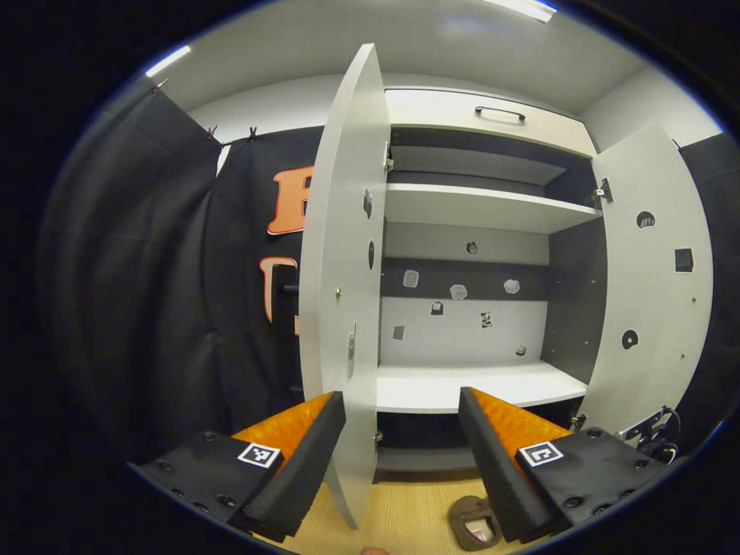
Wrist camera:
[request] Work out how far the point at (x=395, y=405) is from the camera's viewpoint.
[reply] 38.1 centimetres
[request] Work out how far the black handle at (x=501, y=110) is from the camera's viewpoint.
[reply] 37.2 centimetres
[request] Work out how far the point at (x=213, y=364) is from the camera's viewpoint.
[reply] 72.6 centimetres
